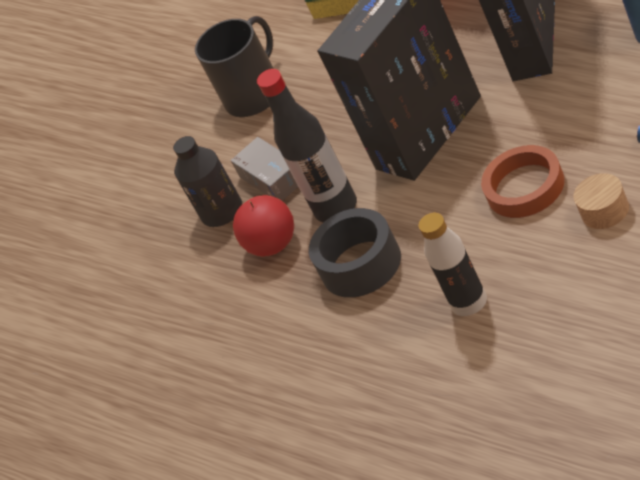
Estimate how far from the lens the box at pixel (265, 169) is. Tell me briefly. It's 2.84 m away.
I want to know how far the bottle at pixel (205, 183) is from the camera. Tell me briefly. About 2.80 m.
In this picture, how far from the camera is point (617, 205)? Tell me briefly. I'd estimate 2.59 m.
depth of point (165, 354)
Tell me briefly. It's 2.73 m away.
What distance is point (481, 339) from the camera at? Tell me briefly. Its depth is about 2.56 m.
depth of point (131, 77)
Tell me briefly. About 3.14 m from the camera.
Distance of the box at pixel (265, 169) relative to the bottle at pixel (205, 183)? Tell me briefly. The distance is about 0.09 m.
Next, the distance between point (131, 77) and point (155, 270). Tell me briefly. About 0.41 m.
